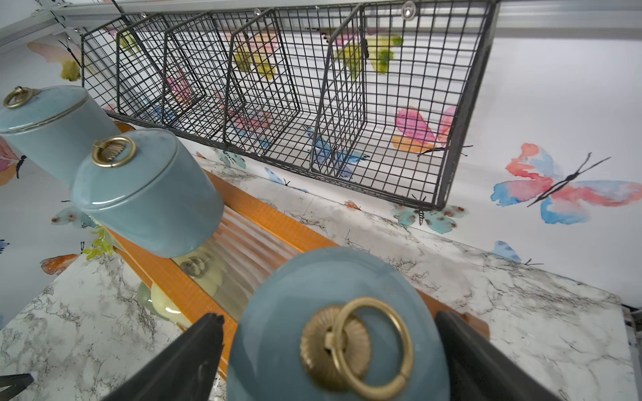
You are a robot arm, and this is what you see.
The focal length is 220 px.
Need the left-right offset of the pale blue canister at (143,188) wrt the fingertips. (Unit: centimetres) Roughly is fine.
12 cm to the left.
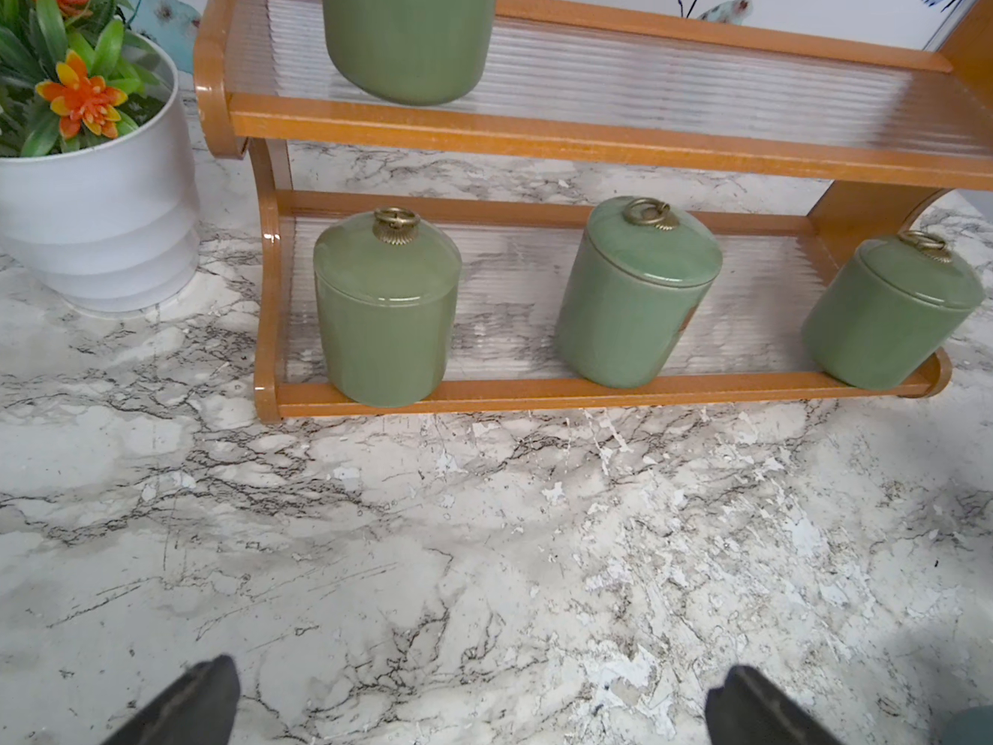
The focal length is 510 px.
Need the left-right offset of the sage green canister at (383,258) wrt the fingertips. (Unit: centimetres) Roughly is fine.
4 cm to the left.
